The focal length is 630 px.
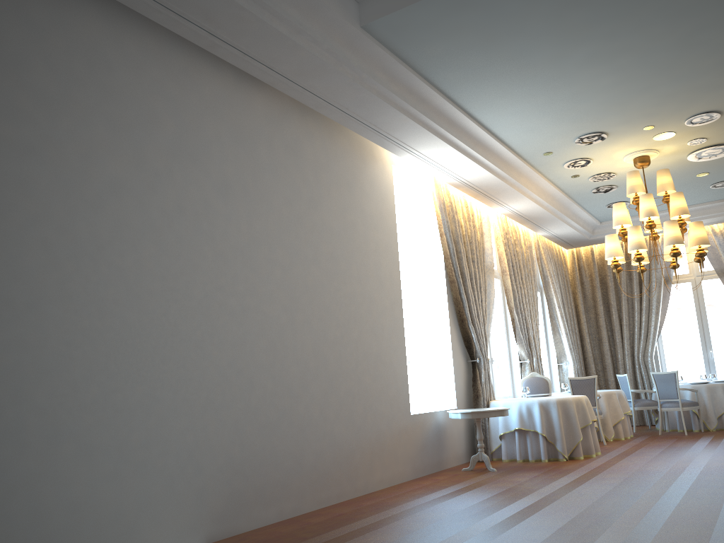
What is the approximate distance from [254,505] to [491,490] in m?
2.55

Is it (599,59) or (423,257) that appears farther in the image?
(423,257)

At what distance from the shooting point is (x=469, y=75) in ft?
21.9

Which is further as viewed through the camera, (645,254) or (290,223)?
(645,254)

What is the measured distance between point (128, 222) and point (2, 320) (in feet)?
3.92

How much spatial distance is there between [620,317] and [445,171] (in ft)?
24.4

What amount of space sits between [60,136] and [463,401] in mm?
6647

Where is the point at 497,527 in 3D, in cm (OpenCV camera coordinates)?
(104, 197, 481)

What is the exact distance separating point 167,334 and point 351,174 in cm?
342

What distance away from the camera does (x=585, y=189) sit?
36.0 ft

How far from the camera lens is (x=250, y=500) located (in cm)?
532

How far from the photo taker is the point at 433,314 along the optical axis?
9347mm

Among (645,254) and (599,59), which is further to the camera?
(645,254)

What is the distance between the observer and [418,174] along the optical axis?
9.10m

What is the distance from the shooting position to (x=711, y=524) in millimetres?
4502

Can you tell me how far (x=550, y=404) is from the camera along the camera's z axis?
8666mm

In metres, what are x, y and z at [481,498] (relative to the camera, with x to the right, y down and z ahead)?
(1.16, 2.21, 6.10)

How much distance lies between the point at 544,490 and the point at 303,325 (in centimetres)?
293

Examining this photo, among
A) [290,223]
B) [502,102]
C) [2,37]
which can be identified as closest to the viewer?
[2,37]

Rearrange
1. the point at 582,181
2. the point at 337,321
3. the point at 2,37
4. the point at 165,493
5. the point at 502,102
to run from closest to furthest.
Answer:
1. the point at 2,37
2. the point at 165,493
3. the point at 337,321
4. the point at 502,102
5. the point at 582,181

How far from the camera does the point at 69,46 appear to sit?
452 cm

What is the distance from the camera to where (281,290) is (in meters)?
6.10

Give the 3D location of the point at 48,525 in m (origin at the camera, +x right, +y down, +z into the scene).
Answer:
(-1.94, 1.57, 3.87)
